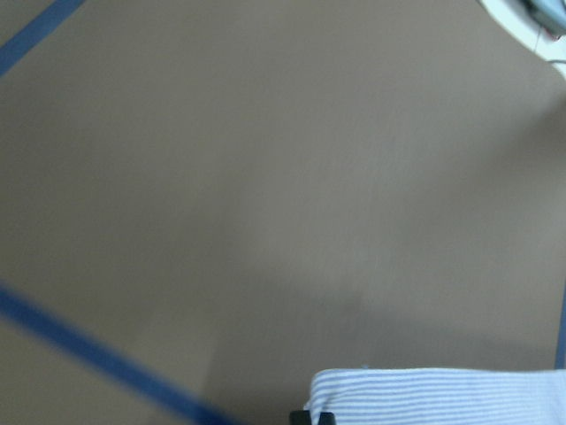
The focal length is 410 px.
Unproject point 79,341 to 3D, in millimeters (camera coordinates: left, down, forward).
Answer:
(91, 57, 184)

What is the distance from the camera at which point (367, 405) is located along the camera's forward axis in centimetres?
20.1

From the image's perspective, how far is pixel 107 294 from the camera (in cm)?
19.4

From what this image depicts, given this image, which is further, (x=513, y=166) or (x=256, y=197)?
(x=513, y=166)

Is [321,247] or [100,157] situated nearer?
[100,157]

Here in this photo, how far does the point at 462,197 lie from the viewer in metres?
0.310

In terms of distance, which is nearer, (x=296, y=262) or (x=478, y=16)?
(x=296, y=262)

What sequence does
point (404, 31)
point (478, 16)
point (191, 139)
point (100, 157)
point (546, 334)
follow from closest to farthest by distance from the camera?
point (100, 157), point (191, 139), point (546, 334), point (404, 31), point (478, 16)

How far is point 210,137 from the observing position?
0.238 meters

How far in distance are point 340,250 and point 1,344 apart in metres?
0.177

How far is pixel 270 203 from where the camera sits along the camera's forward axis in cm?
24.2

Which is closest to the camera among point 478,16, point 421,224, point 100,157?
point 100,157

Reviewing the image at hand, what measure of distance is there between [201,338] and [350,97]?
0.622 feet

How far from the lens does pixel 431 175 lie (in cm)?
30.3

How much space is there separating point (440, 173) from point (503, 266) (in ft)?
0.275

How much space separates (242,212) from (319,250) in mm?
52

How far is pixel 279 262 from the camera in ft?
0.770

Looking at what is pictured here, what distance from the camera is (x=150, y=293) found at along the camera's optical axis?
202 millimetres

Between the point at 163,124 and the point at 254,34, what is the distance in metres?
0.093

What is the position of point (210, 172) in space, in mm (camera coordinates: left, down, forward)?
(41, -24, 232)

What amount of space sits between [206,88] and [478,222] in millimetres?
218

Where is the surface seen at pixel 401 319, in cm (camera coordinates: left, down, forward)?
(-7.4, 6.5, 25.8)

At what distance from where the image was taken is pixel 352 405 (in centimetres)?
19.8
